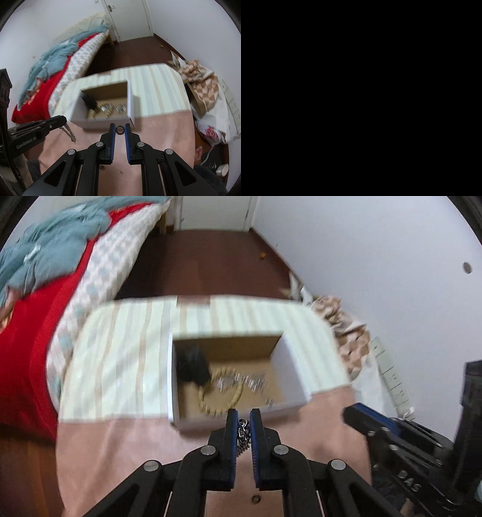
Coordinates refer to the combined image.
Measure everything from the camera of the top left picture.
depth to the pink cloth near (162, 135)	21.2cm
camera distance difference the bed near (60, 66) vs the spot at pixel (54, 158)	35.2cm
the spot at pixel (178, 153) depth value	17.1cm
camera depth of the spot at pixel (137, 44)	164.3cm
the spot at pixel (74, 56) distance from viewpoint	72.8cm
